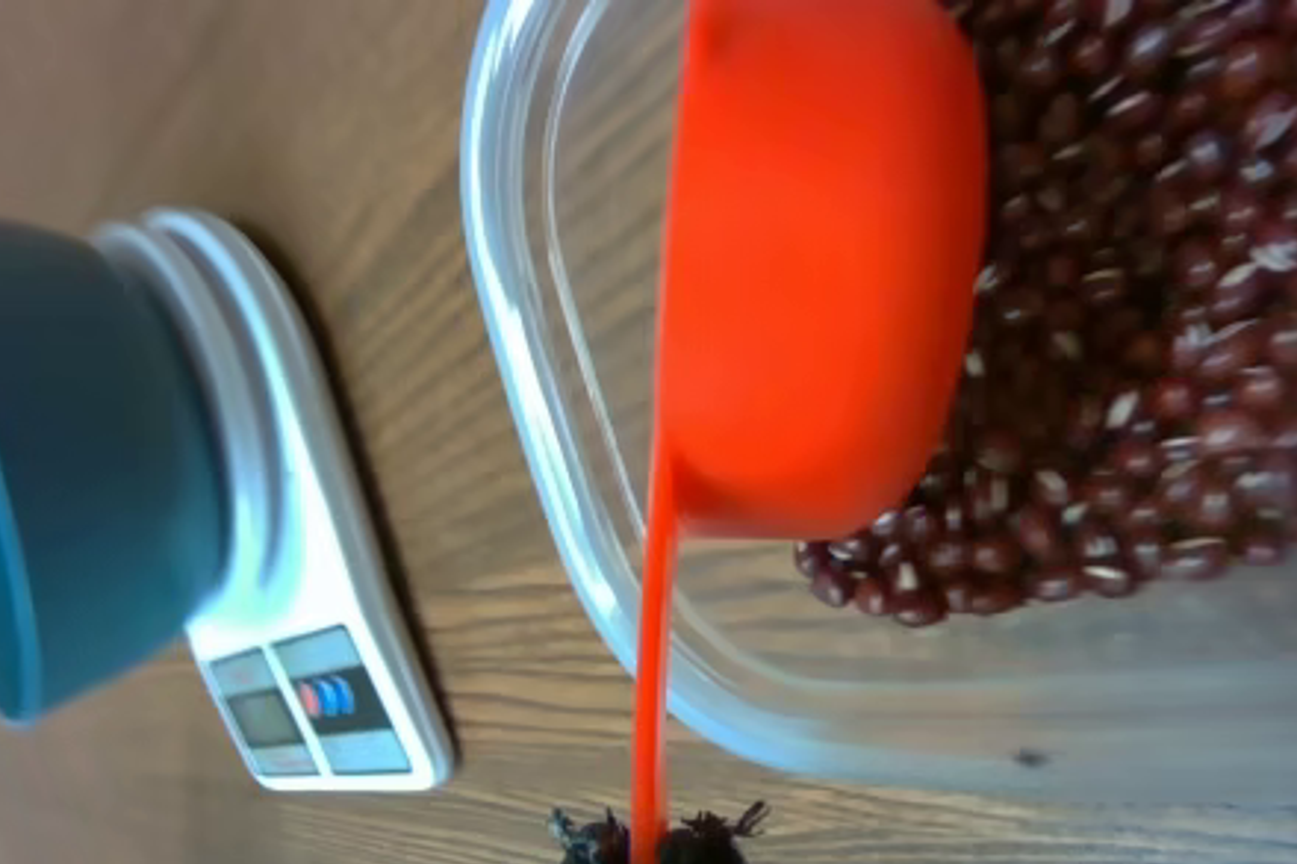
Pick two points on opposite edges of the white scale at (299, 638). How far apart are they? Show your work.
Real size: about 21.4 cm
Edges: (153, 210), (353, 787)
Apparent size = sqrt((353 - 153)^2 + (787 - 210)^2) = 611 px
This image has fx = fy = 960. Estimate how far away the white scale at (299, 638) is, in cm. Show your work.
Distance from the camera = focal length * real size / apparent size = 960 * 21.4 / 611 = 33.6 cm
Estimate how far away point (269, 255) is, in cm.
33.4
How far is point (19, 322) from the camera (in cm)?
25.3
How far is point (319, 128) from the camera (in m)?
0.294
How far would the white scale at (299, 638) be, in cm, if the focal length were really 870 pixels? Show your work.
Distance from the camera = focal length * real size / apparent size = 870 * 21.4 / 611 = 30.5 cm
